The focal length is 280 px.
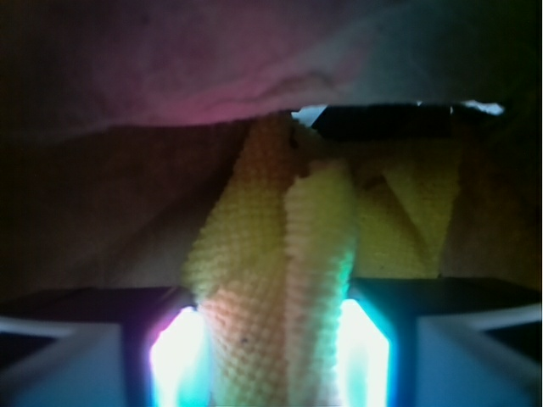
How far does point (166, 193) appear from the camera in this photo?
6.9 centimetres

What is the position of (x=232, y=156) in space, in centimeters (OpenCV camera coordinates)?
(-0.7, -1.4, 7.4)

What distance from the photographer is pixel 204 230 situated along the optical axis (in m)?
0.073

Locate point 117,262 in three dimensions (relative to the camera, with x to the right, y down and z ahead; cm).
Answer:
(-3.5, 1.4, 6.8)

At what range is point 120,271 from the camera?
0.068 m

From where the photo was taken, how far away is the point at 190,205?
0.072 meters

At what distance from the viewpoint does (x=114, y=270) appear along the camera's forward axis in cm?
6.8

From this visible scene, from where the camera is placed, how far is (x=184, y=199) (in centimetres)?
7.2

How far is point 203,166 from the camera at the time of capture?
72 mm

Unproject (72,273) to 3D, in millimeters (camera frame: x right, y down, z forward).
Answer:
(-44, 16, 64)

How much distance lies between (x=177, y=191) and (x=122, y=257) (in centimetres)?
2.1

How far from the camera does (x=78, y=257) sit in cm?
6.4

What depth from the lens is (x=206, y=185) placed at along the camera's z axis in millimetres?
73
